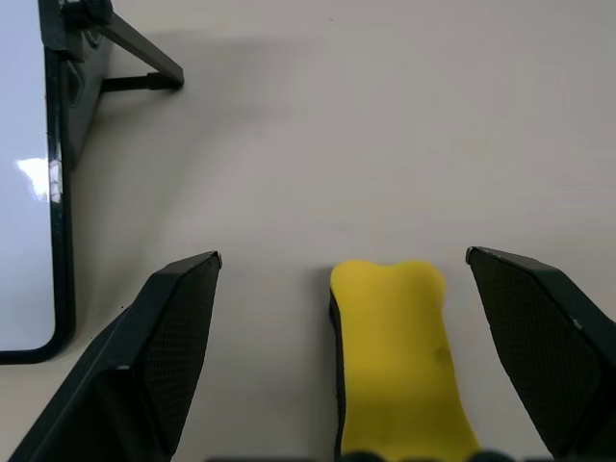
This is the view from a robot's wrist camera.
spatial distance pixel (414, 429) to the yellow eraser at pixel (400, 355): 1.9cm
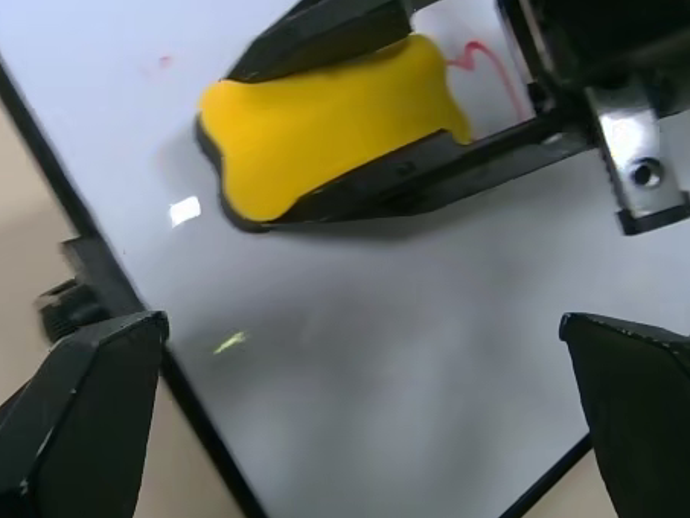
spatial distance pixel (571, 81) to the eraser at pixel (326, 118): 5.4cm
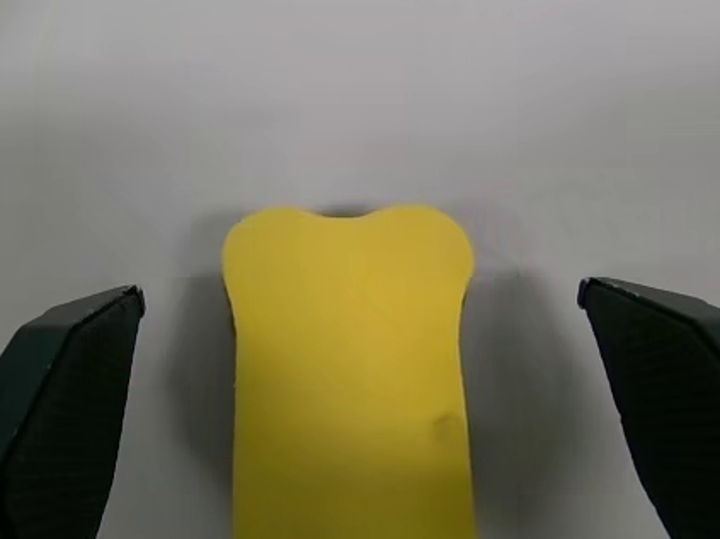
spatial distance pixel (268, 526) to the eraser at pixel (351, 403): 1.9cm
